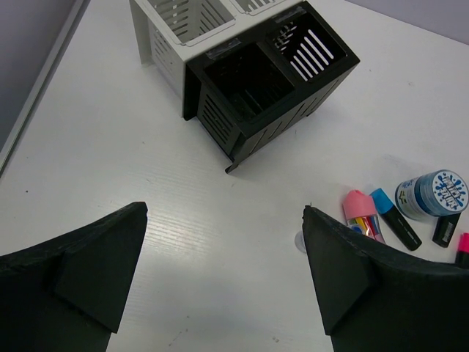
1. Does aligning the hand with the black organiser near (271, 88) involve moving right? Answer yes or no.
Yes.
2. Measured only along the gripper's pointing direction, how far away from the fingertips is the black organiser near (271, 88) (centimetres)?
23.4 cm.
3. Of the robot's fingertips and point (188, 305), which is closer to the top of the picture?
The robot's fingertips.
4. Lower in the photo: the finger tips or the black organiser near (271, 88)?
The finger tips.
